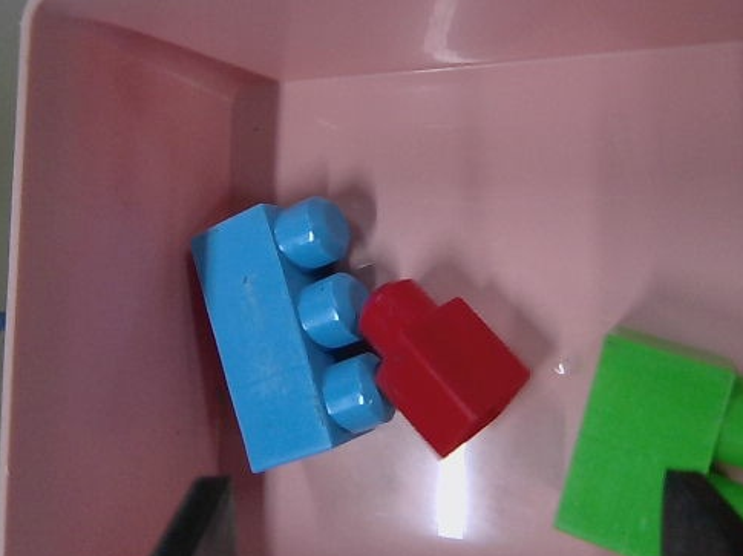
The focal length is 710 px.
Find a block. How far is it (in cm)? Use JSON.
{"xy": [284, 317], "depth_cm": 26.6}
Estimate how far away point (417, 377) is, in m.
0.236
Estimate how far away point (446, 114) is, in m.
0.281
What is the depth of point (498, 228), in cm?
27.1
